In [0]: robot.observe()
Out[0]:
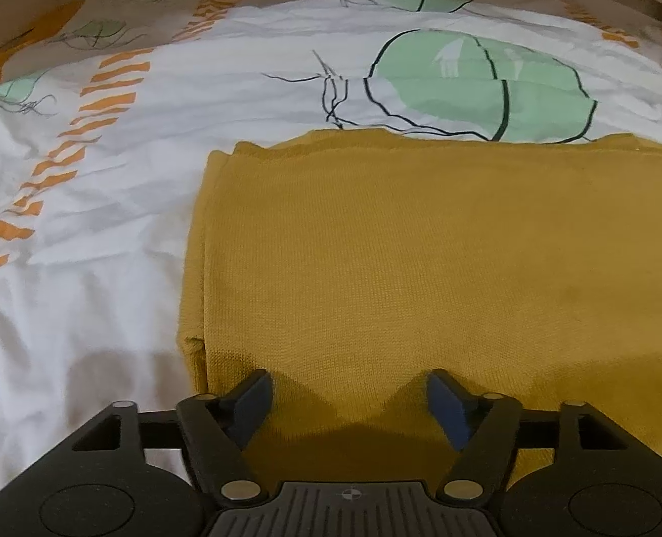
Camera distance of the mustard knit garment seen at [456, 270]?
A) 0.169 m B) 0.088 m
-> A
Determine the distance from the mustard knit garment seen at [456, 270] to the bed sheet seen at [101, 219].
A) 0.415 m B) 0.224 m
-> B
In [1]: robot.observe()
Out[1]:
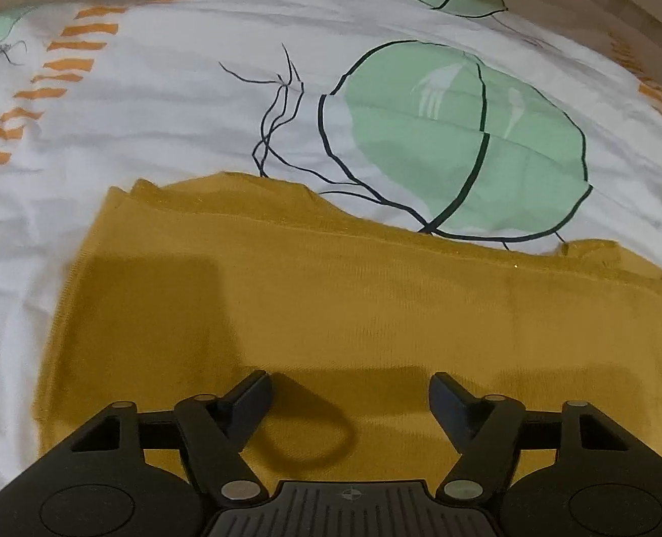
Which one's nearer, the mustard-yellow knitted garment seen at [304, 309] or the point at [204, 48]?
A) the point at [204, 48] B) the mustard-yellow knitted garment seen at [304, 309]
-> B
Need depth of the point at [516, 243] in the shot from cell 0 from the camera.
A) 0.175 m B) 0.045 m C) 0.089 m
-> A
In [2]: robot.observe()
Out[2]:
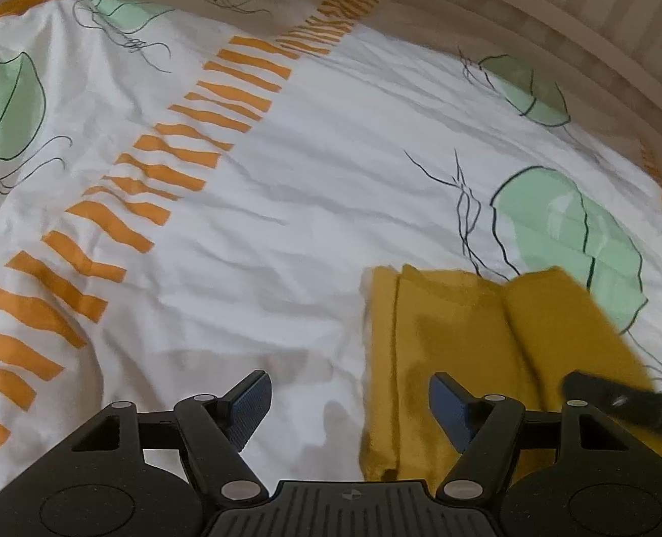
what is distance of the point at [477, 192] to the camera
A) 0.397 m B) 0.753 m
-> A
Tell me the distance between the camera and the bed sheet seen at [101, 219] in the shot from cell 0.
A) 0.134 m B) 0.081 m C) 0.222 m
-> C
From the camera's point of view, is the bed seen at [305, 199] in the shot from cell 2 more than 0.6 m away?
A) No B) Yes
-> A
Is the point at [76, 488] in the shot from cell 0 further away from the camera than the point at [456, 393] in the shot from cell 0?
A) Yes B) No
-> B
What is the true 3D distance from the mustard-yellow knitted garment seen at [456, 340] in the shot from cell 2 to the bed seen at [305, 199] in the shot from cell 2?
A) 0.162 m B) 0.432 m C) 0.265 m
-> A
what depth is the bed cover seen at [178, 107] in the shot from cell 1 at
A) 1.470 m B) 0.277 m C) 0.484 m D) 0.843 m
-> B
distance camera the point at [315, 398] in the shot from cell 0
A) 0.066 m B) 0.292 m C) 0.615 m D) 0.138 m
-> D
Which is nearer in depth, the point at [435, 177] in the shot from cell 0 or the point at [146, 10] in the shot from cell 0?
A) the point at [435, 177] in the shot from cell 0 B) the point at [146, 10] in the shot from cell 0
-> A
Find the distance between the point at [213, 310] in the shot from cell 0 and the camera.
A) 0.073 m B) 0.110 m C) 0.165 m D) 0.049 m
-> C
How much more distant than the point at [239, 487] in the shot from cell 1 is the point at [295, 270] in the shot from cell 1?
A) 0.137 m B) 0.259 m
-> A
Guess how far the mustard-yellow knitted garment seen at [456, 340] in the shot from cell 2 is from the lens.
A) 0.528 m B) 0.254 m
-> B
